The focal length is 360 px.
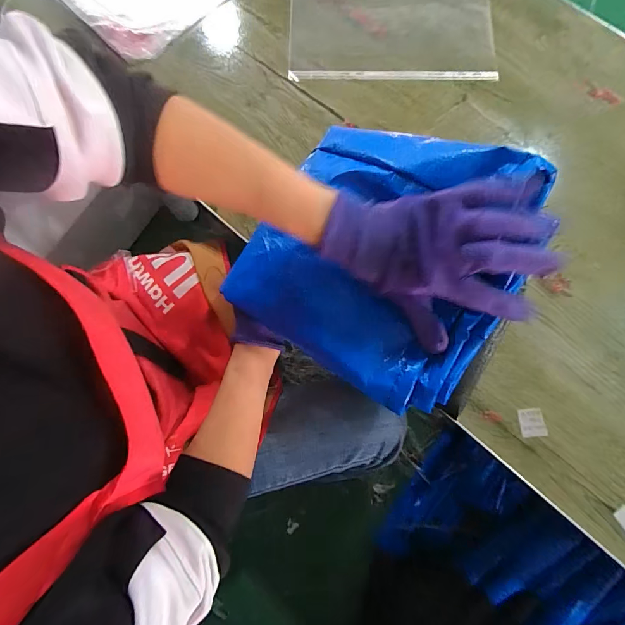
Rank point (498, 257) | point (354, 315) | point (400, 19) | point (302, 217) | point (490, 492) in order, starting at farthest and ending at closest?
1. point (490, 492)
2. point (400, 19)
3. point (354, 315)
4. point (302, 217)
5. point (498, 257)

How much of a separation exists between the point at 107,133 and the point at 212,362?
316mm

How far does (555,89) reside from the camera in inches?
19.81

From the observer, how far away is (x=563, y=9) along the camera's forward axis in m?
0.526

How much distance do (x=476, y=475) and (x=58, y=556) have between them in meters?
0.751

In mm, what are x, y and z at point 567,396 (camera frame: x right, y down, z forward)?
(292, 96, 408)

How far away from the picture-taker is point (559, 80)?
0.506 meters

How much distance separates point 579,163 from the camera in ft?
1.561

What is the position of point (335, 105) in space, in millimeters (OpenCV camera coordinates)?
(32, -288, 495)

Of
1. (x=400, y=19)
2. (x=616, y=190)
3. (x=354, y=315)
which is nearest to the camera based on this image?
(x=354, y=315)

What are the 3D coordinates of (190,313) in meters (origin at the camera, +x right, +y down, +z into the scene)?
(-0.168, 0.001, 0.489)

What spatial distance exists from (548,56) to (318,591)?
104.6cm

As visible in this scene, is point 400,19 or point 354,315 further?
point 400,19

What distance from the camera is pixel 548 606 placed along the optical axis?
41.6cm

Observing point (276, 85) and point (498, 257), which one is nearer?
point (498, 257)

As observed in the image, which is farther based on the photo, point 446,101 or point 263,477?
point 446,101

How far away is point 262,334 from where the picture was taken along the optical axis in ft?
1.310

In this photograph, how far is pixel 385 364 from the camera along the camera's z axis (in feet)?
1.077

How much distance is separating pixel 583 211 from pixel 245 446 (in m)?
0.507

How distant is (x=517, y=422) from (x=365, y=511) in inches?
20.20

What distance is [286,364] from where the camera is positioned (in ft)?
2.841

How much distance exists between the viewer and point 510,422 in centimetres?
40.3

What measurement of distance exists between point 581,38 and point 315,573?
106.4 cm
